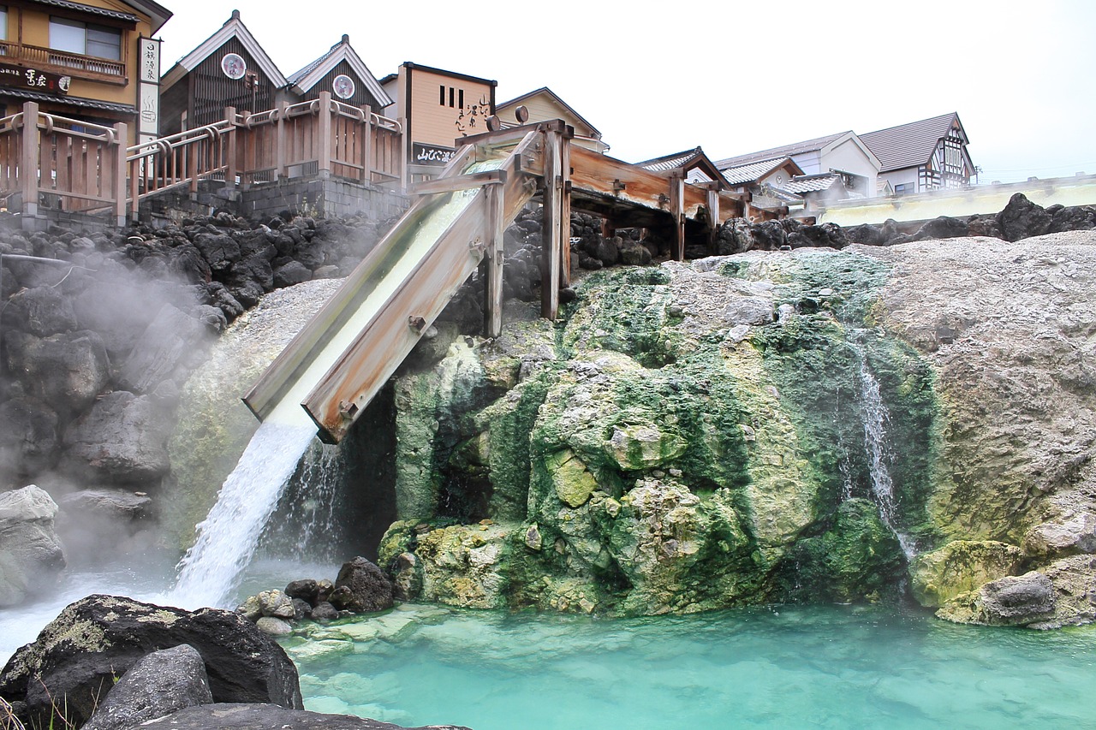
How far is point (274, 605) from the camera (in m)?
5.58
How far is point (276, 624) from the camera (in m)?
5.45
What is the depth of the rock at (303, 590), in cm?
586.3
